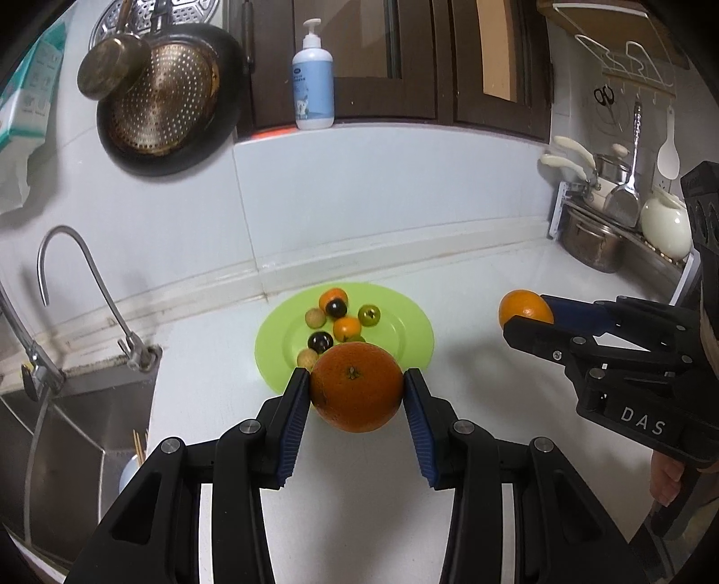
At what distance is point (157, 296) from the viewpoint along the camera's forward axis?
37.8 cm

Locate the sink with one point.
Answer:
(81, 427)

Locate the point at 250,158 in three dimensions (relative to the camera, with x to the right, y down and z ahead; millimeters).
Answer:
(-146, -202, 323)

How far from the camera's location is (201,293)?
39.8 centimetres

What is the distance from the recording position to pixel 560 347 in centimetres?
10.3

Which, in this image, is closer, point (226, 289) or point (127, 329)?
point (127, 329)

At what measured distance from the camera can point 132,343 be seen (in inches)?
12.10

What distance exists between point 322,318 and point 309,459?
18.1cm

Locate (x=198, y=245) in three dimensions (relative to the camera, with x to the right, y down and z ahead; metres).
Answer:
(-0.241, -0.090, 0.366)

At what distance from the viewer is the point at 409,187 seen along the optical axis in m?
0.430

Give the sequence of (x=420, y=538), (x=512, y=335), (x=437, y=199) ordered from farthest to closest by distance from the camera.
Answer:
1. (x=437, y=199)
2. (x=420, y=538)
3. (x=512, y=335)

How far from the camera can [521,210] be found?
21.24 inches

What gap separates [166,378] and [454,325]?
40.5cm

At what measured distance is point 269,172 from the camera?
345 millimetres

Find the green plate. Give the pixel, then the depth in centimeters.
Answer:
(405, 324), 35.2 centimeters

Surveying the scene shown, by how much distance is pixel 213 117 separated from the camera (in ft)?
0.797

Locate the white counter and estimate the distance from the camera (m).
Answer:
[472, 360], 0.314 m

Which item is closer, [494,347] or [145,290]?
[494,347]

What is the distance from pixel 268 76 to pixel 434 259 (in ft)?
1.453
